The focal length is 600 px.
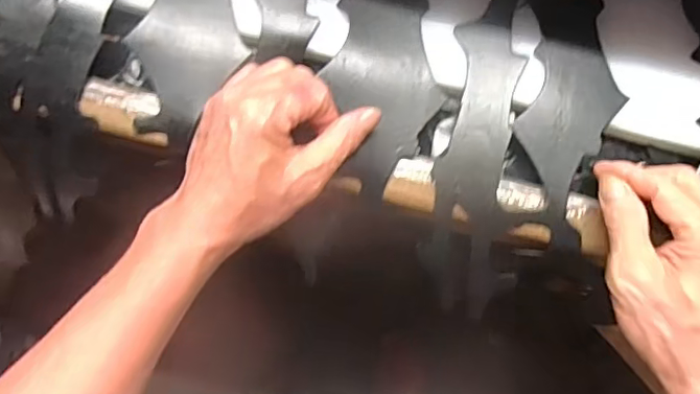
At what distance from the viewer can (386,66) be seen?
0.392 m

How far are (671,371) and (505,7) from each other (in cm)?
24.3

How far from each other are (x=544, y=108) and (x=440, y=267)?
126mm

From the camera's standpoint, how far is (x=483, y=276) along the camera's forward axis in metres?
0.402

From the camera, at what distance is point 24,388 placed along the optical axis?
0.318m

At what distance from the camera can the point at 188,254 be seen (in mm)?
343

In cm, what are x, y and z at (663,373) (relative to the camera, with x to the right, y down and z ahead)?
(16.8, 9.3, 32.9)

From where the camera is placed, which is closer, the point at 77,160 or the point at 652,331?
the point at 652,331

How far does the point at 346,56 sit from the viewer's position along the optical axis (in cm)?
39.0

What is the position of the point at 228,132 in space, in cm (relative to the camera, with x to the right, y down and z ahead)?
(-6.9, -3.8, 33.8)

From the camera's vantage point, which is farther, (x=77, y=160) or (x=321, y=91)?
(x=77, y=160)

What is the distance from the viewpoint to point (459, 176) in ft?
1.272

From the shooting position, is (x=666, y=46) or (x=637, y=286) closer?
(x=637, y=286)

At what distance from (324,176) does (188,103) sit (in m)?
0.113

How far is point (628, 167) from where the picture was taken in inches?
14.31

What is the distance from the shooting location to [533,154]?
38.7 centimetres

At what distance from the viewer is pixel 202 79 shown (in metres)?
0.398

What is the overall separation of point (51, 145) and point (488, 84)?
0.306 metres

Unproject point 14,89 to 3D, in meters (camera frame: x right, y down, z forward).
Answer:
(-0.231, -0.075, 0.406)

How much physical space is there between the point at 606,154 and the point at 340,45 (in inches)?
7.75

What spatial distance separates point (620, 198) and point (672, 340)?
0.275 feet
